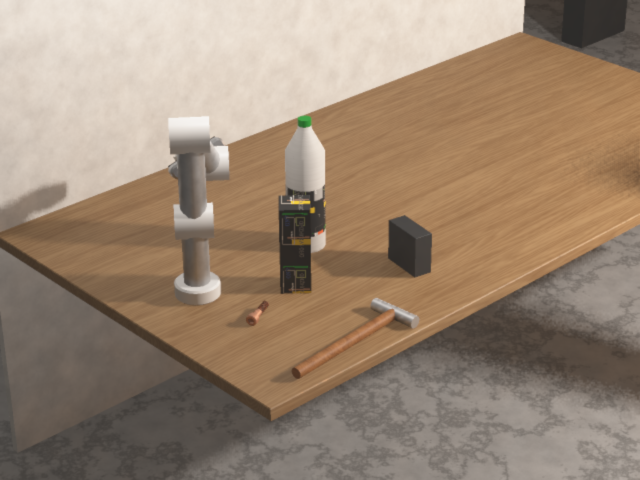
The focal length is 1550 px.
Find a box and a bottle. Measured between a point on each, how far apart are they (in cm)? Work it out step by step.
Box: pixel (410, 246), depth ≈ 335.1 cm
Bottle: pixel (308, 176), depth ≈ 337.9 cm
Difference in the image plane ≈ 26.8 cm
Depth difference = 337.9 - 335.1 = 2.8 cm
Straight-line distance = √(difference in the image plane² + depth difference²) = √(26.8² + 2.8²) = 26.9 cm
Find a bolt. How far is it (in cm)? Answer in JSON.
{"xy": [256, 314], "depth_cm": 319.9}
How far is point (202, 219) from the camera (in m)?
3.195
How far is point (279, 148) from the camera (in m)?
3.951
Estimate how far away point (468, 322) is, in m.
4.372
